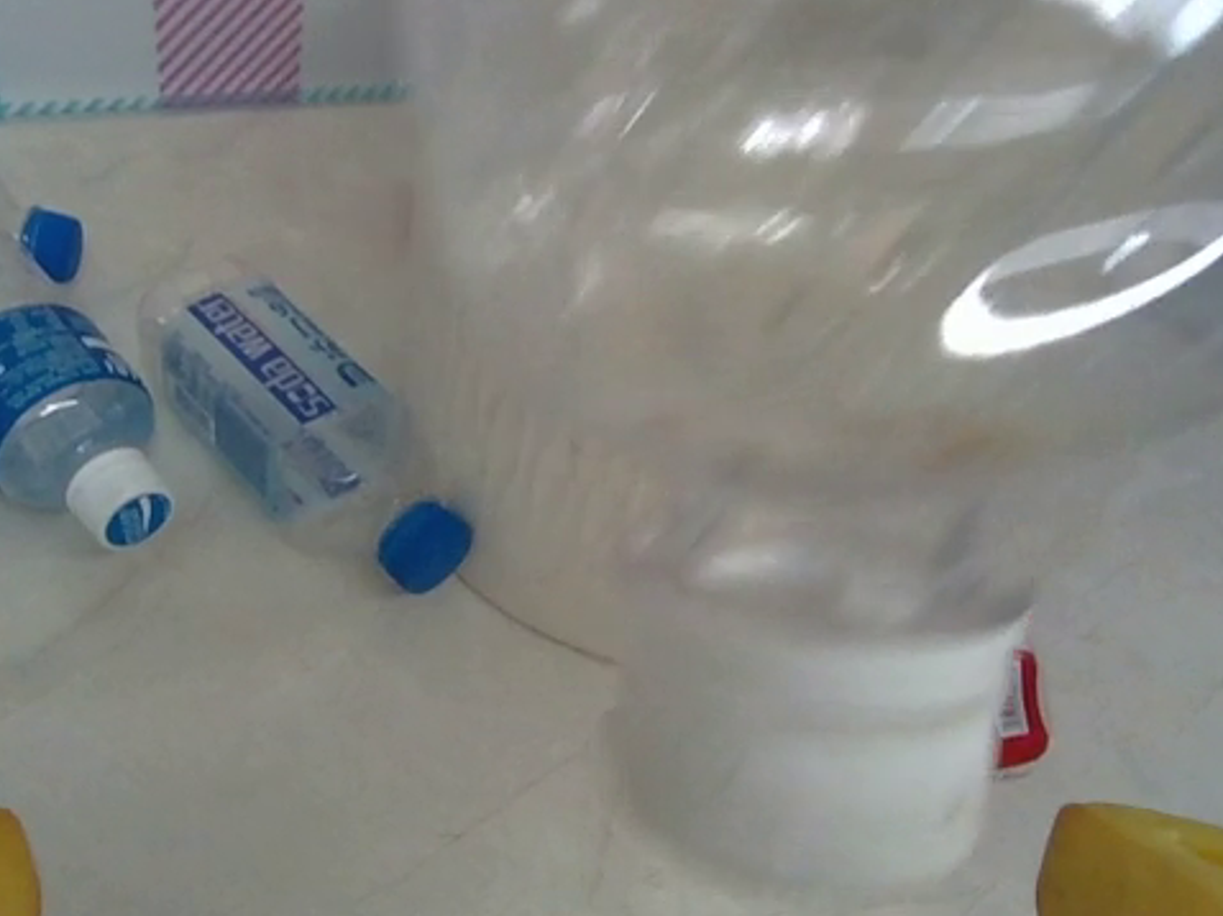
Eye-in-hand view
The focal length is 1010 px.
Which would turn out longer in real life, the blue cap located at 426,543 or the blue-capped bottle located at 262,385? blue-capped bottle
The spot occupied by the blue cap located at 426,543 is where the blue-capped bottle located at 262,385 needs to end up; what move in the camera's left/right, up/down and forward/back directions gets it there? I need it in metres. 0.062 to the right, 0.058 down, 0.013 back
